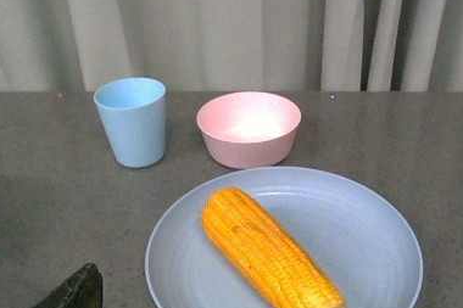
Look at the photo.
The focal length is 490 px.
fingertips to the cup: 43 centimeters
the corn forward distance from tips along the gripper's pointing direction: 21 centimeters
